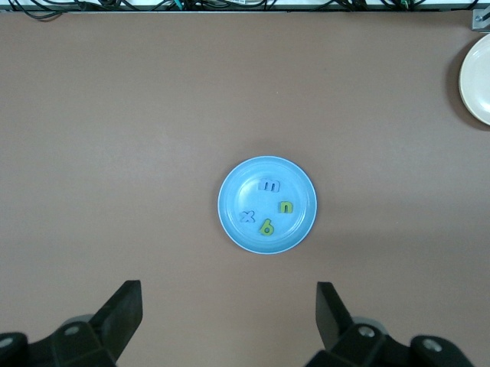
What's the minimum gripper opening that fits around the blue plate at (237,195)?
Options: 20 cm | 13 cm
20 cm
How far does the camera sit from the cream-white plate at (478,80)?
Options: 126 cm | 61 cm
61 cm
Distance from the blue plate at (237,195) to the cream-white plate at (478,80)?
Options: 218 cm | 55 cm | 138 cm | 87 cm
55 cm
